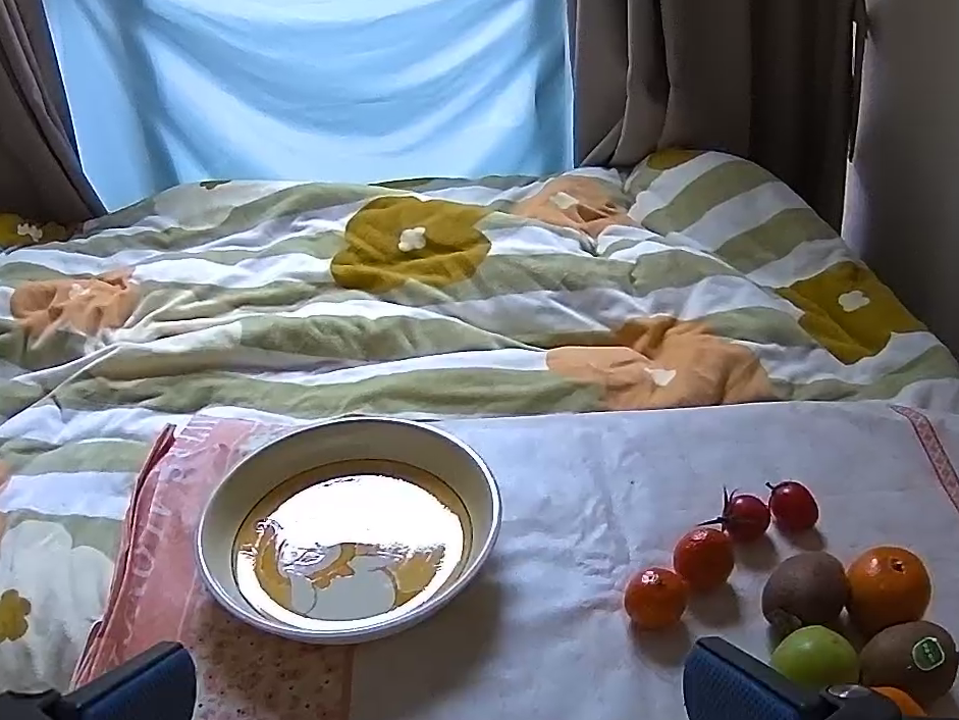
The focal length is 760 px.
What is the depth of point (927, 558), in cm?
45.5
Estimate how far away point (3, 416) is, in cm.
99.7
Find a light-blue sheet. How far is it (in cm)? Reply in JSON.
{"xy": [379, 50], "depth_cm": 147.9}
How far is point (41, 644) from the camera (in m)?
0.704
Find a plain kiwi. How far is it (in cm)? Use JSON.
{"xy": [809, 588], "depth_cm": 40.6}
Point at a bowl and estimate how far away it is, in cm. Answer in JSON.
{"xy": [357, 524], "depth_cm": 51.7}
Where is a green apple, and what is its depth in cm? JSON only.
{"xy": [815, 658], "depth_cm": 36.4}
